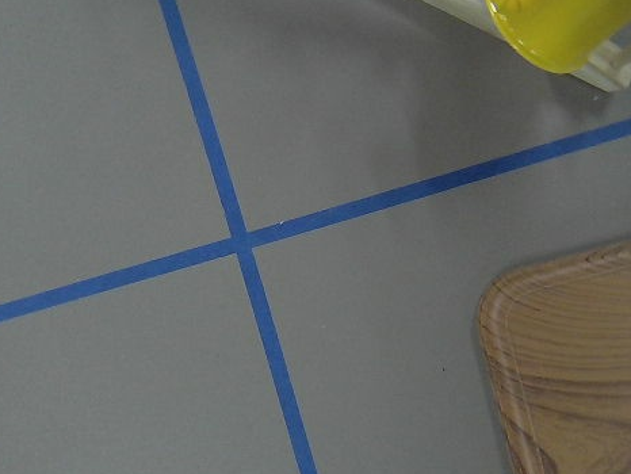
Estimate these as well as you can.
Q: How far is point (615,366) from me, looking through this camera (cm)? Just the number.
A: 38
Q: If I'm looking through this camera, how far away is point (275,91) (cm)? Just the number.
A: 39
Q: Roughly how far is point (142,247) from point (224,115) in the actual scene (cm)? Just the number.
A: 10
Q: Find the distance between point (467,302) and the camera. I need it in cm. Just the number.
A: 39
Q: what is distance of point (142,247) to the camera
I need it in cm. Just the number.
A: 39
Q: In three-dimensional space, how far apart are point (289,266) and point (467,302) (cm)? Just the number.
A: 11
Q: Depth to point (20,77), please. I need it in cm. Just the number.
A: 39
